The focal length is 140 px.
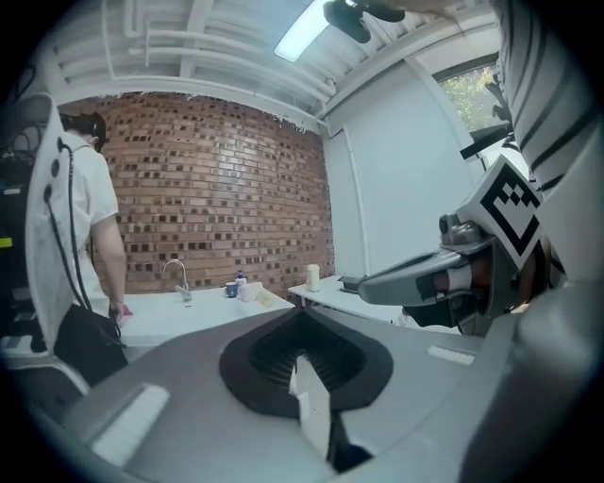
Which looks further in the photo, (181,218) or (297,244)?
(297,244)

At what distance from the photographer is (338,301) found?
781 mm

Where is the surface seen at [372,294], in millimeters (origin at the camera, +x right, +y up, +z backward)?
(69, -54, -127)

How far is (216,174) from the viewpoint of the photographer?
3.003 ft

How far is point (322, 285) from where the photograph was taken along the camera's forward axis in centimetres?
114.5

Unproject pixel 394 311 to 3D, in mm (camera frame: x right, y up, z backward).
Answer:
(431, -336, -553)

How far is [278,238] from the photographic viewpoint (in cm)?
118.2

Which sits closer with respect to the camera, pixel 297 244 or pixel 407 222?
pixel 407 222

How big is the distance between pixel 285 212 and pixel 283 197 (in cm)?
14.1

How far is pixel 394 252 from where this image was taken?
1010 millimetres

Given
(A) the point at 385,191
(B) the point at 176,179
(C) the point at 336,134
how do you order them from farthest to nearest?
(C) the point at 336,134
(A) the point at 385,191
(B) the point at 176,179

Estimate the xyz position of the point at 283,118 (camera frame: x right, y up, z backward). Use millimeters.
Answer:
(-212, 1379, -1314)

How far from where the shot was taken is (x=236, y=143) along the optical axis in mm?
1006

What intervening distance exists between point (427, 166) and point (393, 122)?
528 millimetres

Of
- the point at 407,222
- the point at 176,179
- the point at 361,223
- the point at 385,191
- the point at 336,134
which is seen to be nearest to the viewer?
the point at 176,179

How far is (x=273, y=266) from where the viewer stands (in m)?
1.13

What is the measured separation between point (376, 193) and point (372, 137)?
568 mm

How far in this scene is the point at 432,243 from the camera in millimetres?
784

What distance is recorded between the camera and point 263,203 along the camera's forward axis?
3.691 feet

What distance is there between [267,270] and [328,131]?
1.74 metres

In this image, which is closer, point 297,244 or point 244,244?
point 244,244

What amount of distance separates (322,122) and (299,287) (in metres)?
1.88

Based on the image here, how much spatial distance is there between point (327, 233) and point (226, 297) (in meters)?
1.12
